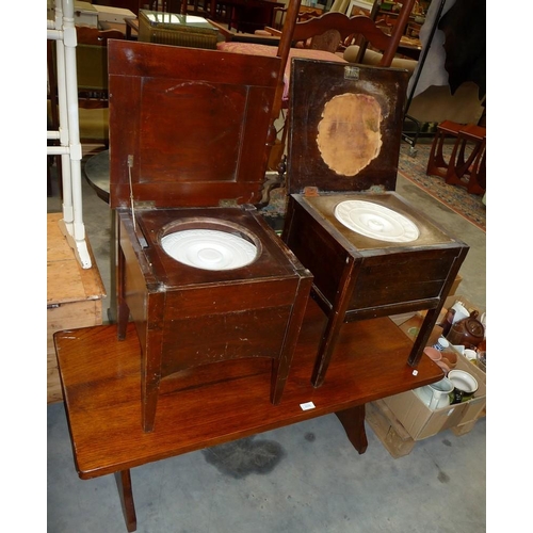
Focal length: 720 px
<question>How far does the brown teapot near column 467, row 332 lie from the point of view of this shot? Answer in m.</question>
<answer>2.825</answer>
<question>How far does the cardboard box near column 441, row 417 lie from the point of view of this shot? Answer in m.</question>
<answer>2.490</answer>
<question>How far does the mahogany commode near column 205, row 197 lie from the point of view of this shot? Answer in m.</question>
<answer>2.072</answer>
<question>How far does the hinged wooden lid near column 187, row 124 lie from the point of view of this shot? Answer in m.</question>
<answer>1.978</answer>
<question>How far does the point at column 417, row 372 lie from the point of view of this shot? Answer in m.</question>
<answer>2.357</answer>
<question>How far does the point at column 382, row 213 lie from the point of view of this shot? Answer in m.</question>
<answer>2.210</answer>
